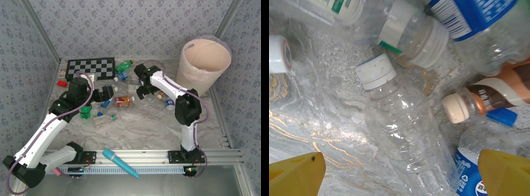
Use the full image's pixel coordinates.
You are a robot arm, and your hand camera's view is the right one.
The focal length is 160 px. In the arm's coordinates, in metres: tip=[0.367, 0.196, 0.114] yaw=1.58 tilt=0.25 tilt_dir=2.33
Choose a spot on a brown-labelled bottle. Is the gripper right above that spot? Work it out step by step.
Brown-labelled bottle: pixel (481, 102)
Spot straight below the gripper: (392, 130)
Gap right in the picture ≈ 0.097 m
Gap up in the picture ≈ 0.009 m
Picture right, in the arm's axes = (cos(yaw), sin(yaw)) = (cos(1.58), sin(1.58)) = (-0.009, 1.000)
Picture up, in the arm's axes = (-sin(yaw), cos(yaw)) = (-1.000, -0.009)
Move = gap right * picture right + gap up * picture up = 0.097 * (-0.009, 1.000) + 0.009 * (-1.000, -0.009) = (-0.010, 0.097) m
Goal = tip + move = (0.367, 0.196) + (-0.010, 0.097) = (0.357, 0.293) m
Distance to move = sqrt((-0.010)^2 + 0.097^2) = 0.098 m
Lined up (within 0.02 m)? 0.098 >= 0.02, so no
